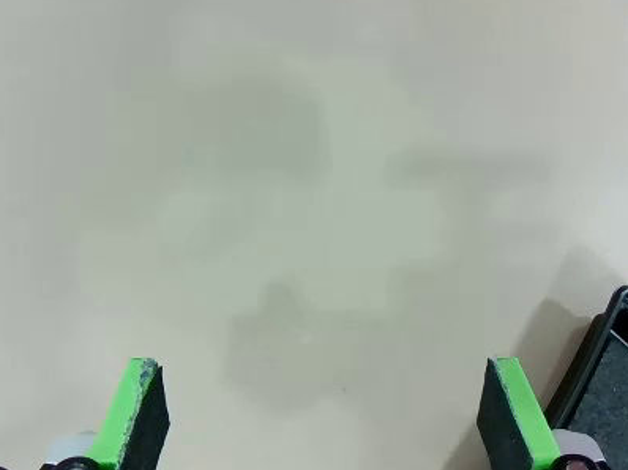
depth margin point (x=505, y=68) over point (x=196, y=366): 4.0 cm.
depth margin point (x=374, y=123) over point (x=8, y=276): 3.5 cm.
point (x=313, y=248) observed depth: 25.6 cm.
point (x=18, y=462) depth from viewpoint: 22.4 cm.
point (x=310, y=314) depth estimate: 25.3 cm.
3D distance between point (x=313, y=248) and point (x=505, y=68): 14.2 cm.
